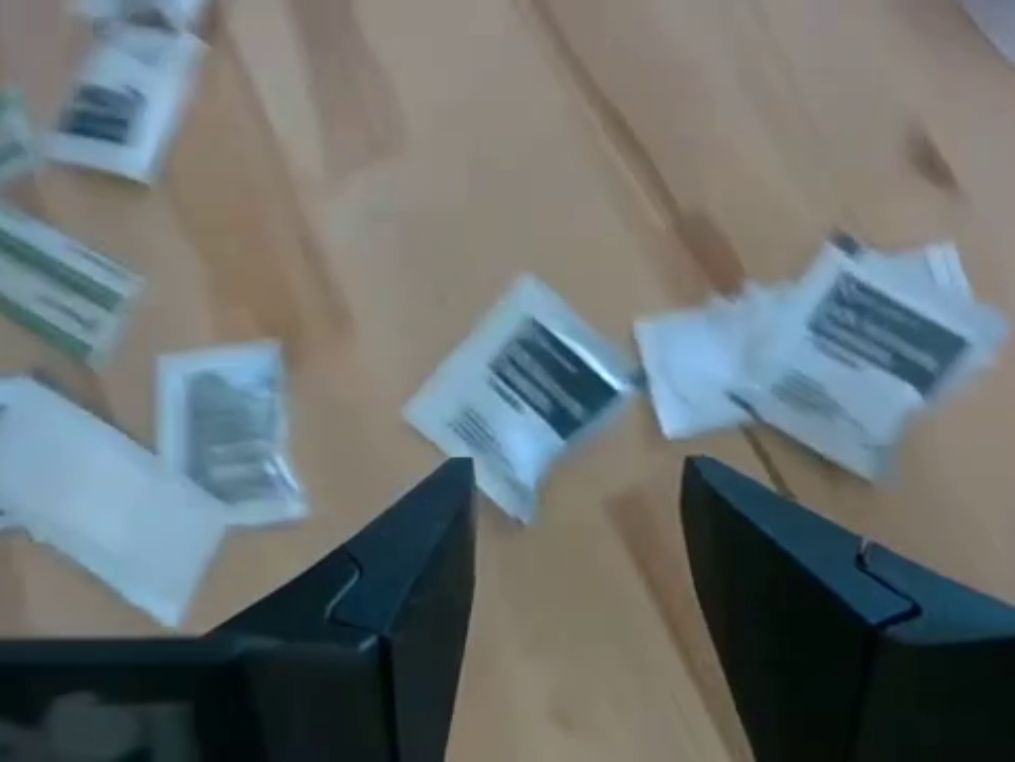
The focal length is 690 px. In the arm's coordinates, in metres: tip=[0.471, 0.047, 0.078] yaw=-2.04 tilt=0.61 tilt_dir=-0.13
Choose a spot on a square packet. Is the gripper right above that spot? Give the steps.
Square packet: at (529, 390)
Going straight down, the gripper lands at: (637, 507)
Offset right in the picture ≈ -0.030 m
Offset up in the picture ≈ 0.033 m
Picture right, in the arm's axes = (cos(yaw), sin(yaw)) = (cos(-2.04), sin(-2.04)) = (-0.452, -0.892)
Picture up, in the arm's axes = (-sin(yaw), cos(yaw)) = (0.892, -0.452)
Move = offset right × picture right + offset up × picture up = -0.030 × (-0.452, -0.892) + 0.033 × (0.892, -0.452) = (0.043, 0.012) m
Goal = tip + move = (0.471, 0.047) + (0.043, 0.012) = (0.514, 0.059) m
Length of the move = √(0.043² + 0.012²) = 0.045 m
Lined up (within 0.02 m)? 0.045 ≥ 0.02, so no
